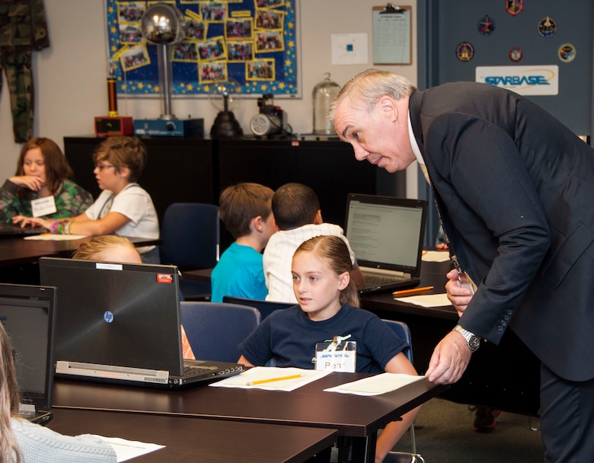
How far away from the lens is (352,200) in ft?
13.1

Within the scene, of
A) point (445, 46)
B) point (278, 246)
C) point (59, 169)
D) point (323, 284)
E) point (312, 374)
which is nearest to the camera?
point (312, 374)

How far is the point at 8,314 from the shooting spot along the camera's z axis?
196 centimetres

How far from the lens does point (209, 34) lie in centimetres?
662

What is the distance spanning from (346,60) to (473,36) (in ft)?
2.92

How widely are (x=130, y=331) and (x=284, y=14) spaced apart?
179 inches

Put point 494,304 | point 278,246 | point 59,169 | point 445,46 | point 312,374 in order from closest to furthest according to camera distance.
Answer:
point 494,304 < point 312,374 < point 278,246 < point 59,169 < point 445,46

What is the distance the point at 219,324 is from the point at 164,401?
0.79 meters

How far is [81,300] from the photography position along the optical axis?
2291mm

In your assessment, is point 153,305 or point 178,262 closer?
point 153,305

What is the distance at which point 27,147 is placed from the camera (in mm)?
5188

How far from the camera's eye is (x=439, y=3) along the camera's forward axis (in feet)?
19.8

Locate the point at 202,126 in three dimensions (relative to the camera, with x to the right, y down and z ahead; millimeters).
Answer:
(-720, -795, 6633)

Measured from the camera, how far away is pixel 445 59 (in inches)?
239

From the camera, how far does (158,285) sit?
216cm

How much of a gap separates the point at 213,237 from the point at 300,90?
175cm

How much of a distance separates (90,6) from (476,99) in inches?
223

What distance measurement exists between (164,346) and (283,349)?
585mm

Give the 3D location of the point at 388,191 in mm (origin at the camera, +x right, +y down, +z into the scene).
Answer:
(616, -271, 5914)

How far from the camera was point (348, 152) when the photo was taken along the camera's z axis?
5.75 metres

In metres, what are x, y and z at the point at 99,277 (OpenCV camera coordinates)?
(-0.51, 0.12, 2.25)

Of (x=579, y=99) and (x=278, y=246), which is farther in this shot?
(x=579, y=99)

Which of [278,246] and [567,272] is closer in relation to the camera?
[567,272]
